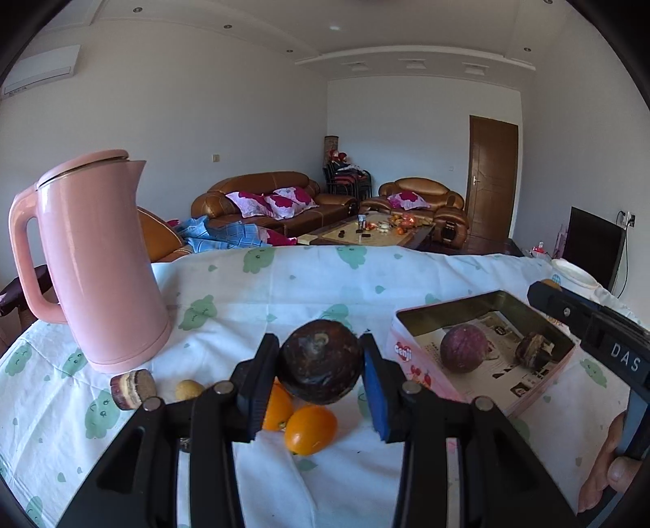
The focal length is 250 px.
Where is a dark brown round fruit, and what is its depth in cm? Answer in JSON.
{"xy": [321, 362], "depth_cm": 10.0}
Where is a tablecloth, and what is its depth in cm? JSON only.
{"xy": [366, 280], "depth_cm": 33.6}
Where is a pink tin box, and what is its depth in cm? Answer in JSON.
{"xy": [486, 353], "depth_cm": 19.1}
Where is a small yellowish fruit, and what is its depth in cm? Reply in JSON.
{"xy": [188, 389], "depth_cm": 17.5}
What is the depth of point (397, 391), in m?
0.077
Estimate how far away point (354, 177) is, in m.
3.745
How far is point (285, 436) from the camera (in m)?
0.146
